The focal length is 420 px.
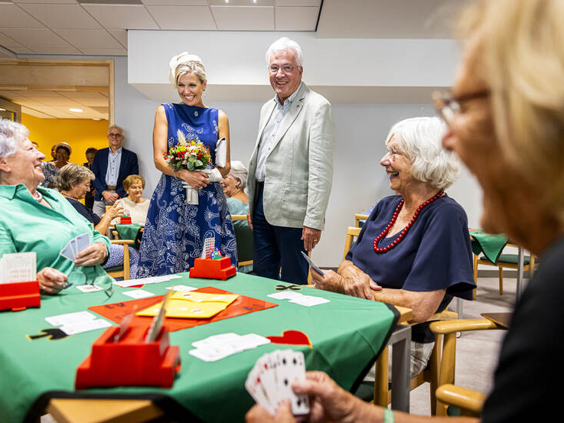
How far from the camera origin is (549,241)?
517 millimetres

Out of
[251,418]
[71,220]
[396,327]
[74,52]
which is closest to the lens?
[251,418]

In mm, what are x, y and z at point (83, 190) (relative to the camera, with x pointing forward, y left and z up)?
(3871, 1843, 199)

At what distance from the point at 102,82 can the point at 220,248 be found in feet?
16.5

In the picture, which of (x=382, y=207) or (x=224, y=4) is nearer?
(x=382, y=207)

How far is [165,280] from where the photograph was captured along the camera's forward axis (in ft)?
5.42

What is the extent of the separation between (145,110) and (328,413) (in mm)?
6025

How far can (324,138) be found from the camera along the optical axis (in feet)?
8.50

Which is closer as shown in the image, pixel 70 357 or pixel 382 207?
pixel 70 357

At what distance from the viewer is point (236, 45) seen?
5297mm

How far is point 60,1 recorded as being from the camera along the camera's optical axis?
14.9ft

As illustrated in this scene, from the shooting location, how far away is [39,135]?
12433 mm

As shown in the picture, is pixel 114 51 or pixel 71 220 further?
pixel 114 51

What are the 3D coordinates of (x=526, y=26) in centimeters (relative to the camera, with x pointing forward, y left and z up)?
(47, -27, 21)

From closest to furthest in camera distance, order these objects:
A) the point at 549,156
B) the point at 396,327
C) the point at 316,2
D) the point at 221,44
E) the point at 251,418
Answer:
the point at 549,156 < the point at 251,418 < the point at 396,327 < the point at 316,2 < the point at 221,44

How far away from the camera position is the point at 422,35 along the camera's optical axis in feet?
16.6

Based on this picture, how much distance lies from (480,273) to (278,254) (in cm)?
443

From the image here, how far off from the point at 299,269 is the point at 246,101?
4.16 m

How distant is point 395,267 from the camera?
1715 millimetres

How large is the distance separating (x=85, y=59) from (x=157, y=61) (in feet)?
6.16

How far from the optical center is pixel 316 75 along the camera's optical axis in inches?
205

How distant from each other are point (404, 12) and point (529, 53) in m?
4.54

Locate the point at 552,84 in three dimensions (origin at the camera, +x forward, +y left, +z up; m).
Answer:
(0.43, -0.28, 0.13)
